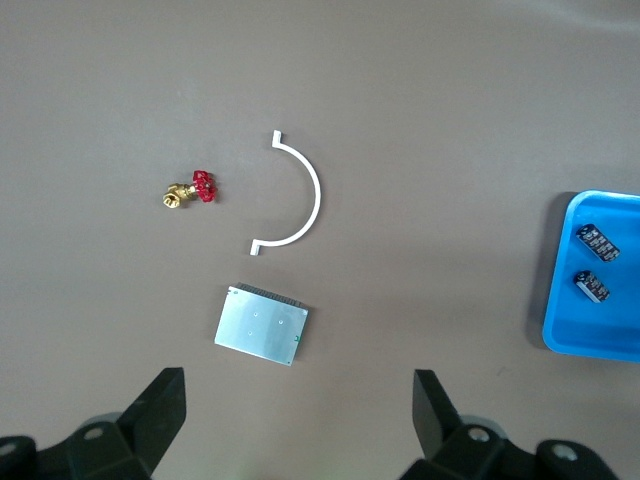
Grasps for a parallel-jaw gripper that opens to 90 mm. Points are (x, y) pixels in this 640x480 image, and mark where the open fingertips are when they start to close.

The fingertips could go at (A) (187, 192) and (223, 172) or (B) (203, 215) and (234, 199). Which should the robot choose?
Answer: A

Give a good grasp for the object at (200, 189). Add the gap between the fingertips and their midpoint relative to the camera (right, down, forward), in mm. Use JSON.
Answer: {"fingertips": [[201, 160], [214, 211]], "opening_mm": 81, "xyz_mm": [-181, -92, 610]}

